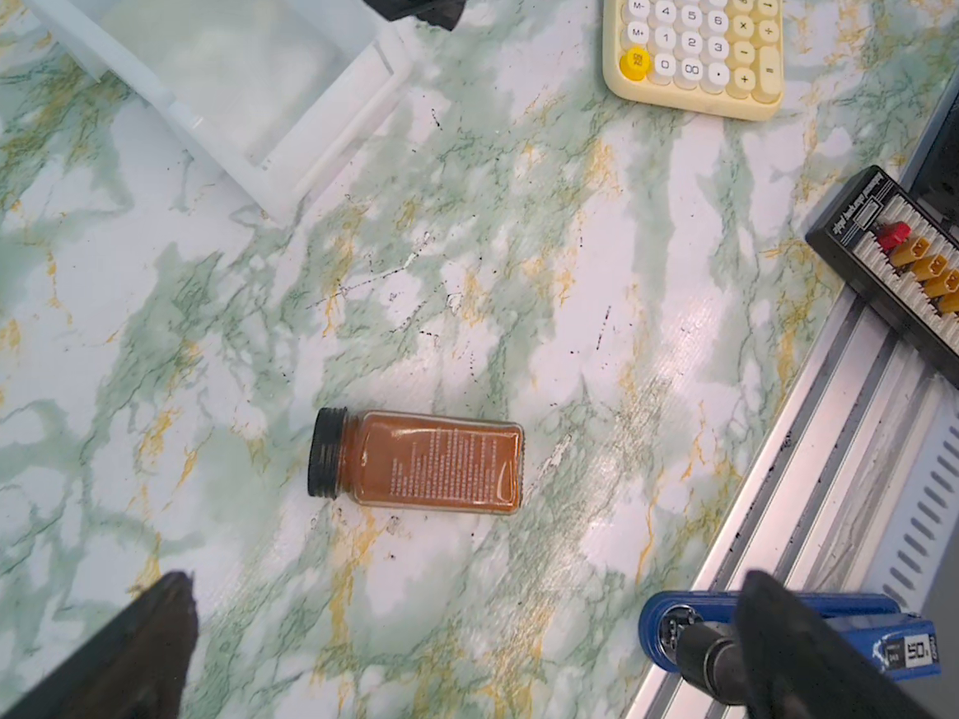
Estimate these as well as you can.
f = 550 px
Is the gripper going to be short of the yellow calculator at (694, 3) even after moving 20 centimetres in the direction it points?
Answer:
Yes.
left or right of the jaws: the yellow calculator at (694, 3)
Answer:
Right.
